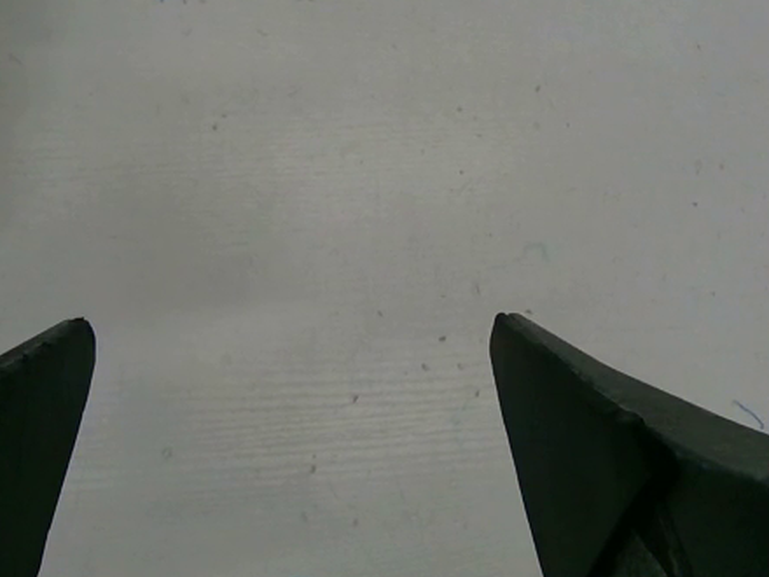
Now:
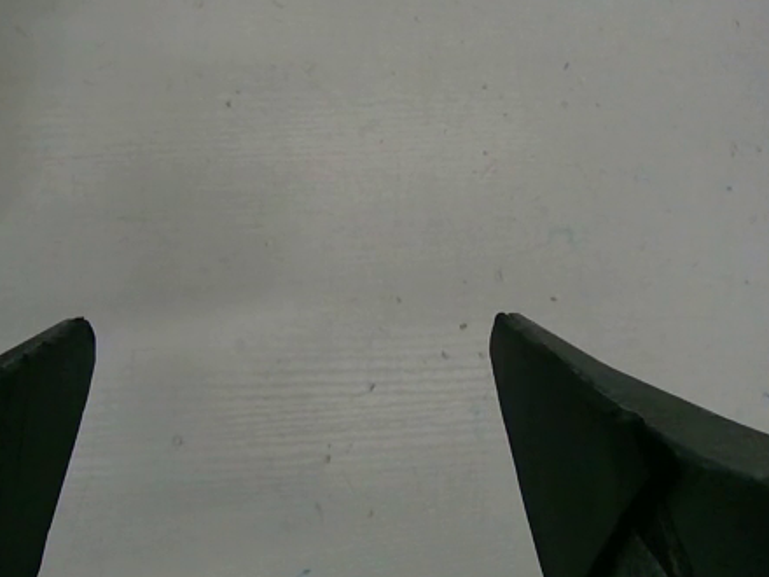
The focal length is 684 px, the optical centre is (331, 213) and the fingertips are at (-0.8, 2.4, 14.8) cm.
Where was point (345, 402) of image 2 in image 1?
[329, 414]
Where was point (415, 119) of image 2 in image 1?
[393, 141]
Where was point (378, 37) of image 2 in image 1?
[357, 63]
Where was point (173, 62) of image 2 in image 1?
[162, 87]
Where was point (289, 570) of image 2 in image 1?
out of view
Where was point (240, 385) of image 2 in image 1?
[227, 398]
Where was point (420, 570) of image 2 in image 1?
out of view
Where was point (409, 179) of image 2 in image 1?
[388, 197]
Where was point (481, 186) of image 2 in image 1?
[458, 203]
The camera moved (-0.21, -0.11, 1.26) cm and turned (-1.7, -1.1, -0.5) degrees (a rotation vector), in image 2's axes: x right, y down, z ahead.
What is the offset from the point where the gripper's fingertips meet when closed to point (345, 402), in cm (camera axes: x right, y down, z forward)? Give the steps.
Match in image 1: (329, 414)
Lens distortion: small
With the camera's turn undone = (329, 414) rotated by (1.7, 1.1, 0.5) degrees = (340, 392)
Disparity in y = 392 - 402 = -10 px
Pixels from centre = 392 - 213 = 179 px
Depth = (focal length * move down - pixels from centre * move ahead) / disparity = (684 * (-0.11) - 179 * 1.26) / (-10) = (-75.24 - 225.54) / (-10) = -300.78 / (-10) = 30.1 cm
Right of the camera = (x - centre x) * depth / focal length = (345 - 331) * 30.1 / 684 = 0.6 cm
Down from the camera = (y - centre y) * depth / focal length = (402 - 213) * 30.1 / 684 = 8.3 cm
Offset = (right, down, depth) - fingertips = (0.6, 8.3, 30.1) - (-0.8, 2.4, 14.8) = (1.4, 5.9, 15.3) cm
Between the fingers? no
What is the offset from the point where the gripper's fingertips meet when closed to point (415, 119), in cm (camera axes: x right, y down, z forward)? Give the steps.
Match in image 1: (393, 141)
Lens distortion: small
With the camera's turn undone = (393, 141) rotated by (1.7, 1.1, 0.5) degrees = (407, 121)
Disparity in x = 407 - 415 = -8 px, too small to triangulate
Depth by eye ~ 30.9 cm
Right of the camera = (x - centre x) * depth / focal length = (415 - 331) * 30.9 / 684 = 3.8 cm
Down from the camera = (y - centre y) * depth / focal length = (119 - 213) * 30.9 / 684 = -4.2 cm
Offset = (right, down, depth) - fingertips = (3.8, -4.2, 30.9) - (-0.8, 2.4, 14.8) = (4.6, -6.6, 16.1) cm
Between the fingers? no
